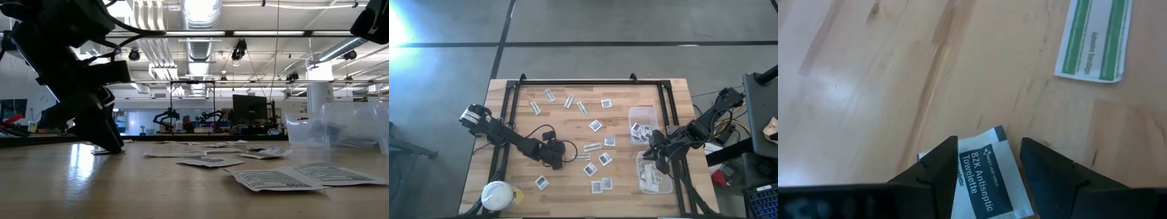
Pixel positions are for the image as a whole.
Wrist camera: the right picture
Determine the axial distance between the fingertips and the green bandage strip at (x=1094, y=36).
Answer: 1.5 cm
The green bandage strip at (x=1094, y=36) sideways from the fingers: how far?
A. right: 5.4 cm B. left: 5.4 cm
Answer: A
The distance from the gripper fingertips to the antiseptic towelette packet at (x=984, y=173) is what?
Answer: 1.7 cm
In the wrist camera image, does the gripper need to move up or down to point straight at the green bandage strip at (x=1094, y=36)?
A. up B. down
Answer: A
